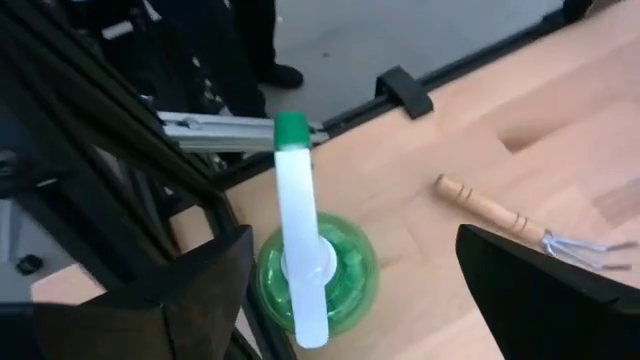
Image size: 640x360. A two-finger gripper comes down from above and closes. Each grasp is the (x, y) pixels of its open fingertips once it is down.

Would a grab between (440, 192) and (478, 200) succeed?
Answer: No

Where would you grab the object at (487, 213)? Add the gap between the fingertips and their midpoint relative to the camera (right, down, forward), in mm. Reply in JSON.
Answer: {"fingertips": [[468, 238], [502, 184]], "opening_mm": 60, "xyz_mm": [141, 24, 275]}

